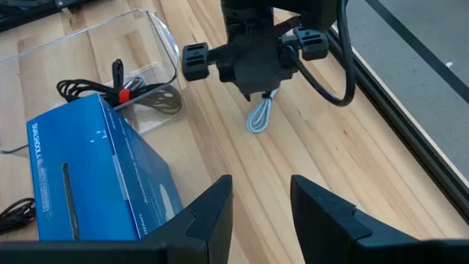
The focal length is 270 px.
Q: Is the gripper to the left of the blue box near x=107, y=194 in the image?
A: no
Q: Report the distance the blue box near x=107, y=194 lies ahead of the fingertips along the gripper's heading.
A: I'd say 6 centimeters.
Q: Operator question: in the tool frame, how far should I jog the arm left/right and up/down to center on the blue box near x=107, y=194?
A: It's 10 centimeters left and 5 centimeters down in the gripper's frame.
